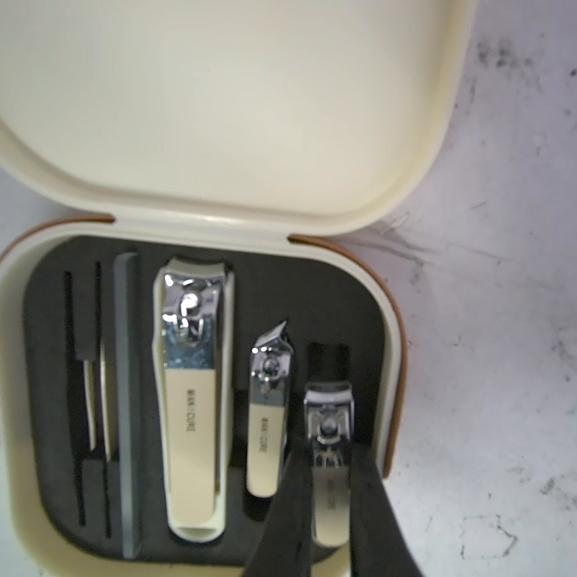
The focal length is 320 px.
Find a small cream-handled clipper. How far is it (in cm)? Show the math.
Position in the image: (273, 351)
Opposite edges: (259, 497), (274, 327)
Size in the image = √((274 − 259)² + (497 − 327)²) = 171 px
Real size ≈ 5.2 cm
Distance = focal length × real size / size in the image = 320 × 5.2 / 171 = 9.7 cm
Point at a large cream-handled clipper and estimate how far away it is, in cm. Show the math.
Position in the image: (193, 291)
Opposite edges: (158, 400), (231, 401)
Size in the image = √((231 − 158)² + (401 − 400)²) = 73 px
Real size ≈ 2.0 cm
Distance = focal length × real size / size in the image = 320 × 2.0 / 73 = 8.8 cm
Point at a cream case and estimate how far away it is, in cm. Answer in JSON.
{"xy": [244, 127], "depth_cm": 7.3}
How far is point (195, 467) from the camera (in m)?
0.09
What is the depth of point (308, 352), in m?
0.09
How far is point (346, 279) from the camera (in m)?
0.09
